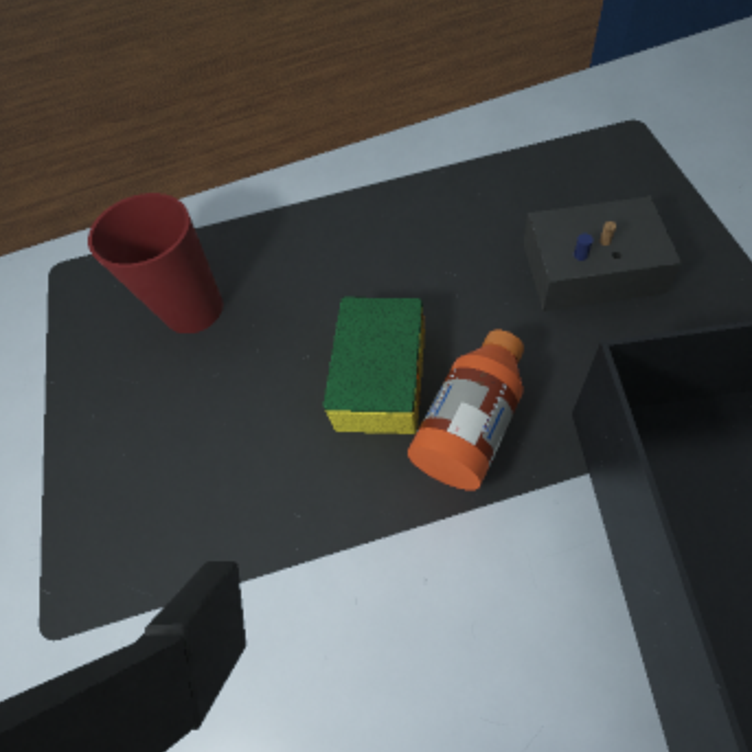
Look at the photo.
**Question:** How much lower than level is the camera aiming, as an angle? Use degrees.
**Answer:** 58

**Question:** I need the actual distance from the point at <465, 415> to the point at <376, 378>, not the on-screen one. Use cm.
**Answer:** 7

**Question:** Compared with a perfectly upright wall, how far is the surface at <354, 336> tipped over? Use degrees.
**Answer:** 90

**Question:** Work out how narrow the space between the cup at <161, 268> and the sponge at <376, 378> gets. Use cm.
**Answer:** 11

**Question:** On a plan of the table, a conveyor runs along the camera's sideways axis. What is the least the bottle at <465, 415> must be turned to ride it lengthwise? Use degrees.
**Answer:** 62

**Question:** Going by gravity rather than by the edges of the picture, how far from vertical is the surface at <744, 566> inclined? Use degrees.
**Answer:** 90

